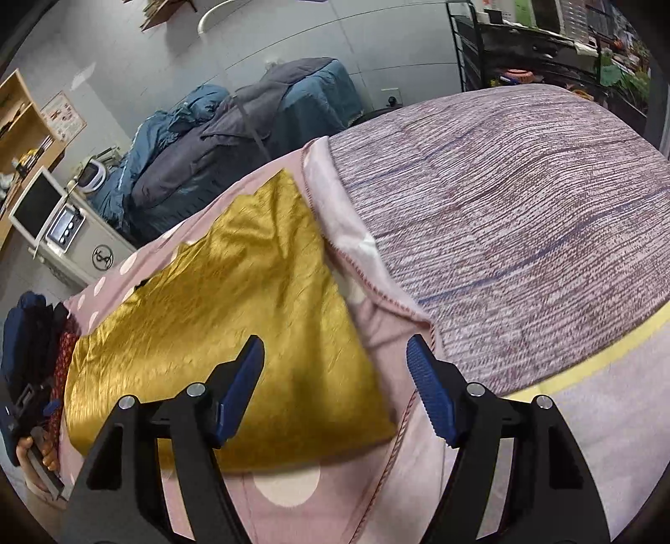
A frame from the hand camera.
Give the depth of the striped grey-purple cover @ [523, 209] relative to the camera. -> 16.2 centimeters.
